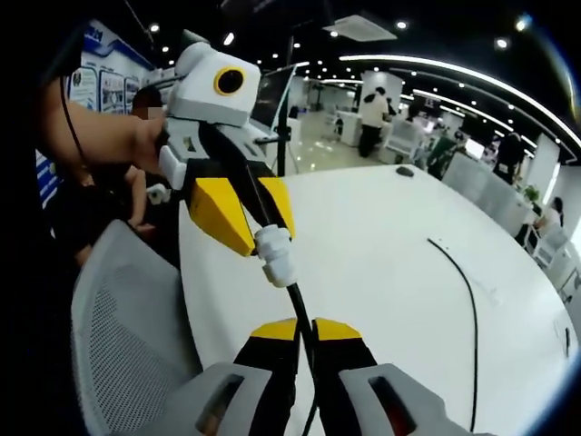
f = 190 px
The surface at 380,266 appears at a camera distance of 359 millimeters.
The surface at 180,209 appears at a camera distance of 458 millimeters.
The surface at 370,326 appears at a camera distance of 258 millimeters.
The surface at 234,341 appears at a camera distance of 225 millimeters.
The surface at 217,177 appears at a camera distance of 101 millimeters.
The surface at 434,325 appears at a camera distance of 247 millimeters.
